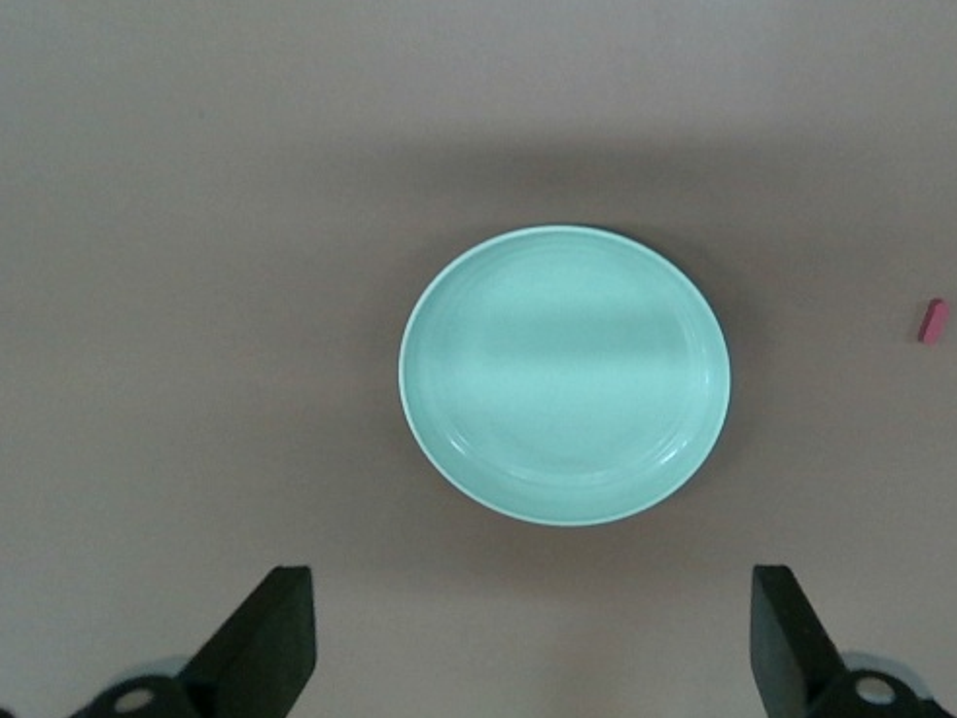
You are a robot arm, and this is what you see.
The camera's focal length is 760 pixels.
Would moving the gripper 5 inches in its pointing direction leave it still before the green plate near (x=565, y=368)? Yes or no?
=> Yes.
